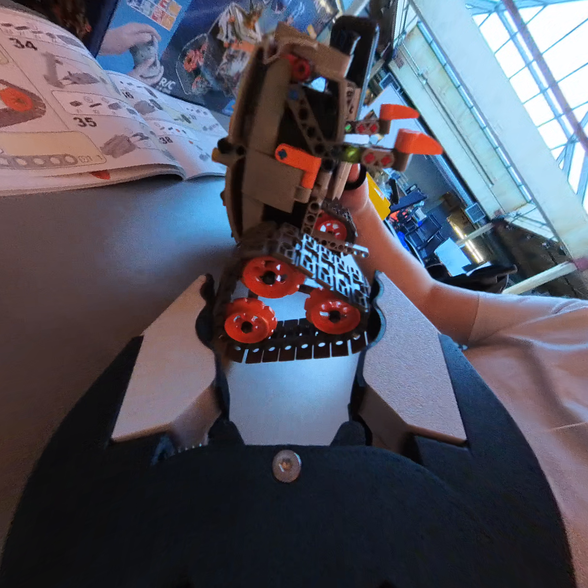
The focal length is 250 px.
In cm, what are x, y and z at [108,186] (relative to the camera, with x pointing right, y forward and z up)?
(-13.3, 17.8, 7.8)

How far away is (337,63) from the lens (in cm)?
10.5

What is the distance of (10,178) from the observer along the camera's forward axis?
13.3 cm

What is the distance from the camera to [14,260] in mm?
117

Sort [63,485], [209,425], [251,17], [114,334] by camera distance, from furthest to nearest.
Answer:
[251,17] > [114,334] > [209,425] > [63,485]

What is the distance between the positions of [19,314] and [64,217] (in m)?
0.065

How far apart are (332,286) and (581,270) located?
22.633 ft

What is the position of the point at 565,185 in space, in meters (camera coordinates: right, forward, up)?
(5.091, 4.620, 2.039)

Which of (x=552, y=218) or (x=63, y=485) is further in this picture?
(x=552, y=218)

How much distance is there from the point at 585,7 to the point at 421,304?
7.798 m

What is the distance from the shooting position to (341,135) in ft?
0.372

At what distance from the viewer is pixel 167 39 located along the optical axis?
9.87 inches

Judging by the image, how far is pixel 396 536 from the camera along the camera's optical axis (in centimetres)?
4.1

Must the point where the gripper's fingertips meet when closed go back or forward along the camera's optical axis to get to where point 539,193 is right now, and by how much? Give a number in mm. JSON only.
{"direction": "forward", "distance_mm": 4669}

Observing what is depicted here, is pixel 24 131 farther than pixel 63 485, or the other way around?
pixel 24 131

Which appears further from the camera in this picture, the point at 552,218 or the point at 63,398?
the point at 552,218

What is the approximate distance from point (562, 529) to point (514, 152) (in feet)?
22.967

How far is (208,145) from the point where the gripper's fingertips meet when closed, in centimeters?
26.4

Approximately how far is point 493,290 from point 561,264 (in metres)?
5.676

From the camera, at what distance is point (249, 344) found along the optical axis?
13.1 cm

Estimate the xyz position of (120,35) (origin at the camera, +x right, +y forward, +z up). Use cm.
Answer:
(-15.5, 22.1, 23.1)

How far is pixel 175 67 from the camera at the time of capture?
0.284m

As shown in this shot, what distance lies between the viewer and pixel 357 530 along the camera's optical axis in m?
0.042

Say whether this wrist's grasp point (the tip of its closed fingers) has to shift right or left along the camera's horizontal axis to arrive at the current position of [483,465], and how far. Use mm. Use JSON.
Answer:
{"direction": "right", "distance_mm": 42}

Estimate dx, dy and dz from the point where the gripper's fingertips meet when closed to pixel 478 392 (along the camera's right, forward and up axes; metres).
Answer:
(0.052, -0.085, -0.042)

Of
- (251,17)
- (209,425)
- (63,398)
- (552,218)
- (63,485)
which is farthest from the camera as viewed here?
(552,218)

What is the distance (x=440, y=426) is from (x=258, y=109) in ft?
0.450
